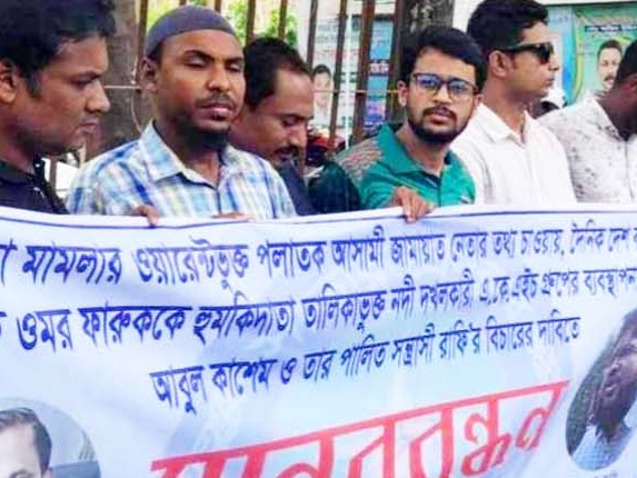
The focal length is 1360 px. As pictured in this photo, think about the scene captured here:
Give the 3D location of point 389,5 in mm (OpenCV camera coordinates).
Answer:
(719, -2329, 13701)

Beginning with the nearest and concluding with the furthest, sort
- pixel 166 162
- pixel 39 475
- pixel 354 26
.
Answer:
1. pixel 39 475
2. pixel 166 162
3. pixel 354 26

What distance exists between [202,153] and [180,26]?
10.6 inches

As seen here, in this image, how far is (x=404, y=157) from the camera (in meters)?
3.51

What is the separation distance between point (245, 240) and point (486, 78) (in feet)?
4.50

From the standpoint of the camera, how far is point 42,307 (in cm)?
245

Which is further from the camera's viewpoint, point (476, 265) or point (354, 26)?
point (354, 26)

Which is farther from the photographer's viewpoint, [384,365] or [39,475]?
[384,365]

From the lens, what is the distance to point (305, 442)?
2.96 m

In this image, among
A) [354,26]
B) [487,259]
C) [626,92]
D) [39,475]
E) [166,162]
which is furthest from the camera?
[354,26]

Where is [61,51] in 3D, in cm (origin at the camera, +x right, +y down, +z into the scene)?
(-42, -31, 233)

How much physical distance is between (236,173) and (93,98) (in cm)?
71

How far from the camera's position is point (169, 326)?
8.80 ft

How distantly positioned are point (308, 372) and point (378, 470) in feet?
1.13

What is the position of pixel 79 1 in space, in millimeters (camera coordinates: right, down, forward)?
(-394, -395, 2372)

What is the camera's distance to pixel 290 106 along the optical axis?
3.41 meters

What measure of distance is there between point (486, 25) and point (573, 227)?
2.22 ft

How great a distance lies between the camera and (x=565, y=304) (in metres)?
3.73

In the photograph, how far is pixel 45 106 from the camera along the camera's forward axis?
2339 millimetres

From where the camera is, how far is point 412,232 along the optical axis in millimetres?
3254

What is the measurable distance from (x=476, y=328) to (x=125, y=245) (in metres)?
1.15

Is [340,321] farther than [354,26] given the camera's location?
No

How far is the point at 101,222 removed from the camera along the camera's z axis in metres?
2.56
